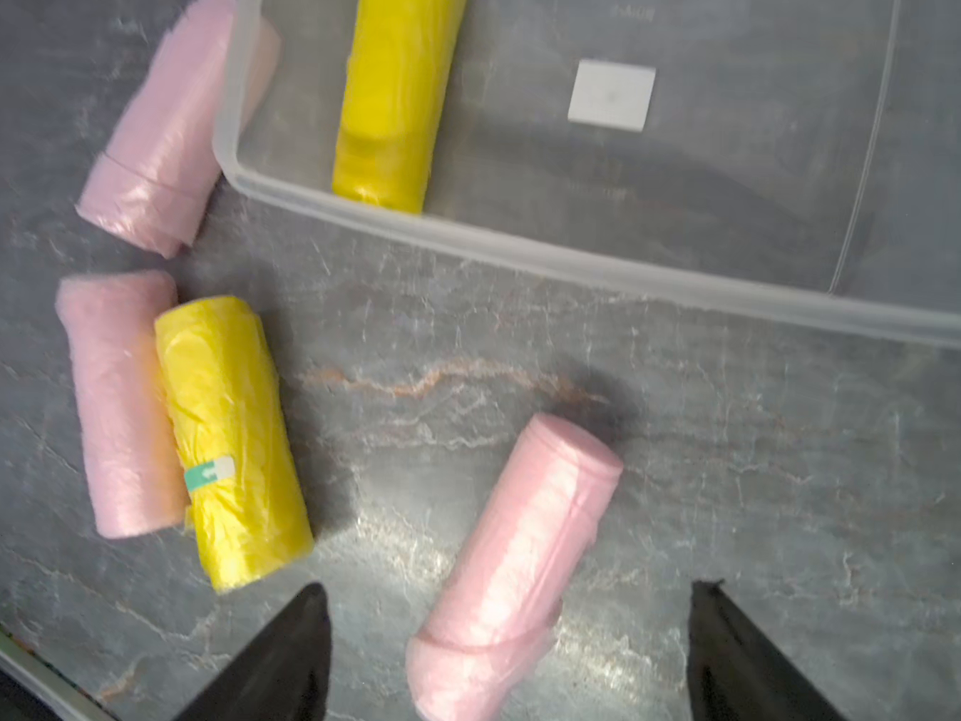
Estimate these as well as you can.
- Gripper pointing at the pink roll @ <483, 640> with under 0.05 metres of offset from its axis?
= No.
